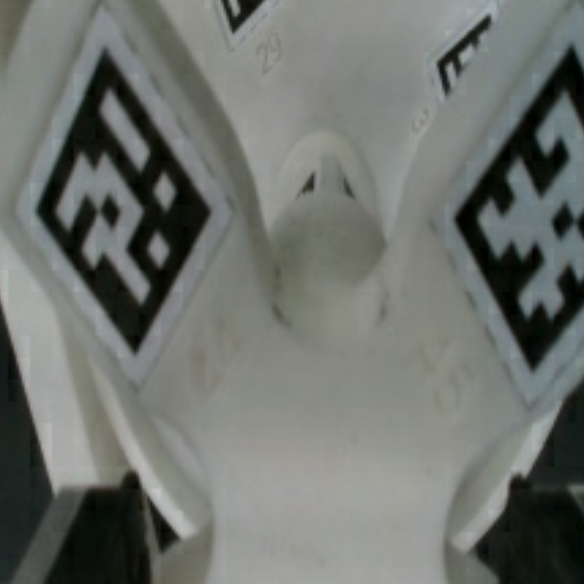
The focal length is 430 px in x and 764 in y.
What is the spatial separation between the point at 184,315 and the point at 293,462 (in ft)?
0.07

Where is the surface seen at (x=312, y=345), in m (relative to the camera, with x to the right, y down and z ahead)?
(0.003, 0.005, 0.068)

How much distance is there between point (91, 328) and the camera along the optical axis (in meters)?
0.07

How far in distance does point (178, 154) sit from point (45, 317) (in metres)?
0.13

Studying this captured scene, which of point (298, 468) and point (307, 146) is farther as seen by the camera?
point (307, 146)

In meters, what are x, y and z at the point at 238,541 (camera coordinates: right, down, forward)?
(-0.009, 0.025, 0.077)

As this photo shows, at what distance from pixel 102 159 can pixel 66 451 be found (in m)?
0.14

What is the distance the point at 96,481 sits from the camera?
0.18 metres

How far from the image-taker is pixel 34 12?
0.200 ft

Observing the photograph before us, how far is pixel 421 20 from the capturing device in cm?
15.6

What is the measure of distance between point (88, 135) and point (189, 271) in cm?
1.8

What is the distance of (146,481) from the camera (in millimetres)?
194

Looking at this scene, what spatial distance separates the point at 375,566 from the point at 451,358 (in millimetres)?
26

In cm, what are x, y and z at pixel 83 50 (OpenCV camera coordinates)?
(-3.0, -1.9, 6.2)

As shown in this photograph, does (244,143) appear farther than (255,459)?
Yes

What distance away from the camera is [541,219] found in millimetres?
60

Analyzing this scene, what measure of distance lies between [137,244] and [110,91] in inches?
0.52

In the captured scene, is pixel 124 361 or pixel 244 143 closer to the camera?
pixel 124 361

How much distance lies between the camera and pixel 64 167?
0.07m

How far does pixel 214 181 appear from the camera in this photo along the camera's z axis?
0.06 meters

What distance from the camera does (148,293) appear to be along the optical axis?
69 mm
